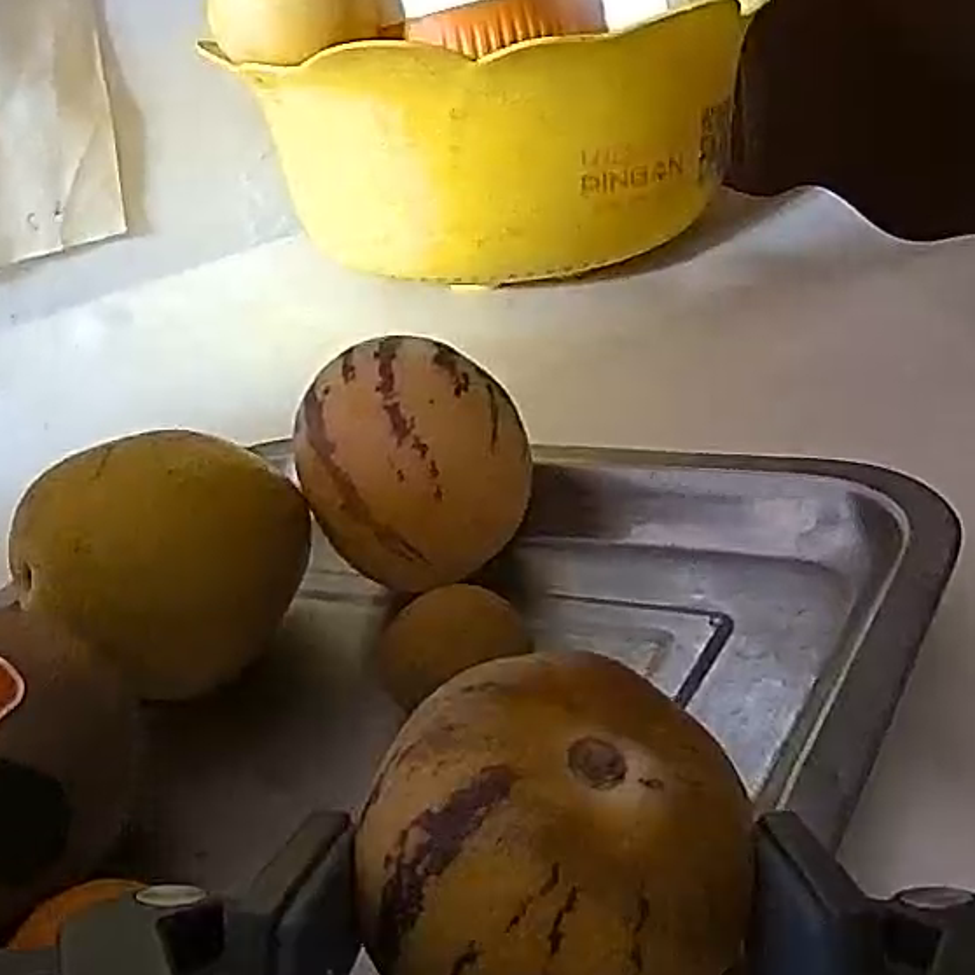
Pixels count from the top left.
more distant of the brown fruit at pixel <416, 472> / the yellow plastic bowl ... yellow plastic bowl
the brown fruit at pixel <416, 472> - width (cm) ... 4.8
